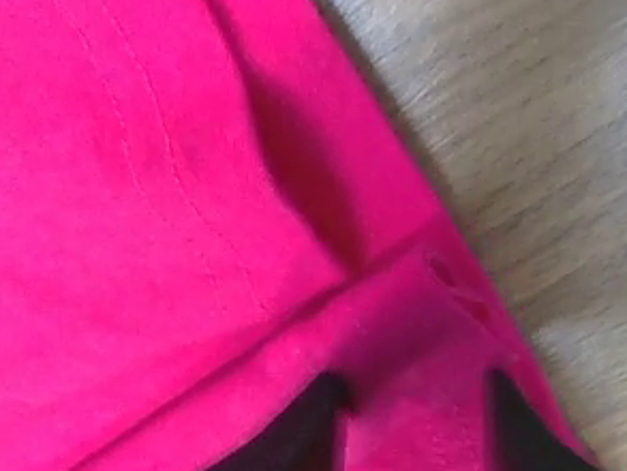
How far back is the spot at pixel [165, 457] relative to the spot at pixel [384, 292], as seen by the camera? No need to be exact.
The spot at pixel [165, 457] sits deeper in the scene than the spot at pixel [384, 292], by 30 mm.
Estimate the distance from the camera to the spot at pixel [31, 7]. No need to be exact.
In camera coordinates, the spot at pixel [31, 7] has a depth of 146 mm.
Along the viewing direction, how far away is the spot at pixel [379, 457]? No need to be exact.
Along the camera's viewing axis, the spot at pixel [379, 457] is 167 mm out.
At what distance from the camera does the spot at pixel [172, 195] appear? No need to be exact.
The camera depth at the spot at pixel [172, 195] is 157 mm.
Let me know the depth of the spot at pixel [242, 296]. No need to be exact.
Judging by eye, the spot at pixel [242, 296] is 162 mm from the camera.
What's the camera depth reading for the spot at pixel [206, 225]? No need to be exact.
The estimated depth of the spot at pixel [206, 225] from the camera is 158 mm.
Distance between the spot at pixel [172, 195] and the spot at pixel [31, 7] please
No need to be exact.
A string stretched from the spot at pixel [172, 195] to the spot at pixel [31, 7] would measure 37 mm.
